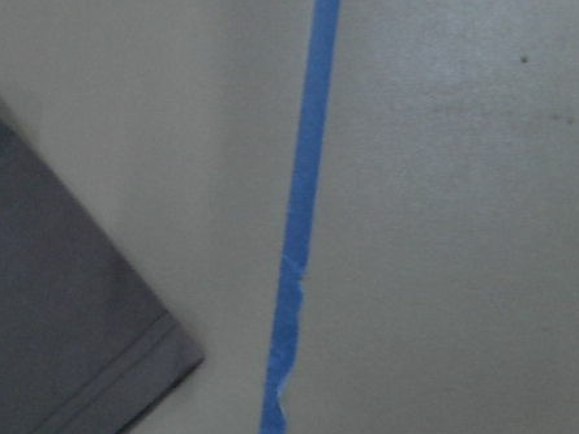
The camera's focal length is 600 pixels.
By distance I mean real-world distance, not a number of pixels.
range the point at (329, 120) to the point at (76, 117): 104mm
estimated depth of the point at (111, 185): 241mm
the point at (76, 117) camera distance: 248mm
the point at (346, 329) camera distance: 218mm
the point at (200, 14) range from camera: 250mm
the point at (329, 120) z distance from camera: 234mm
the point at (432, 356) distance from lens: 212mm
